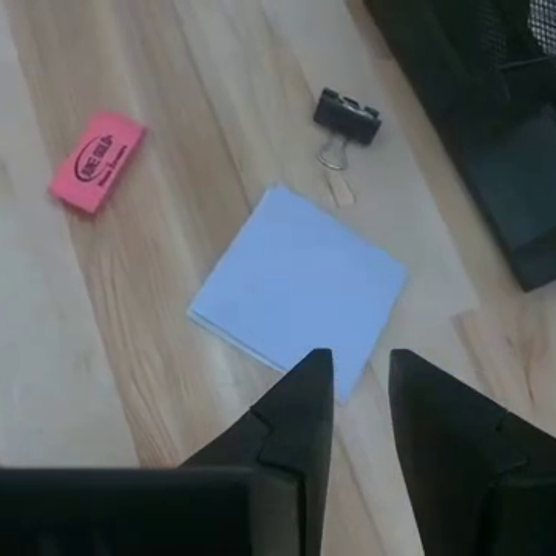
Moving sideways at a steady speed, the pink eraser would exit the picture quickest by heading which way, left or right?
left
With x growing to the right, is centre_x minus the pink eraser's x greater than zero?
yes
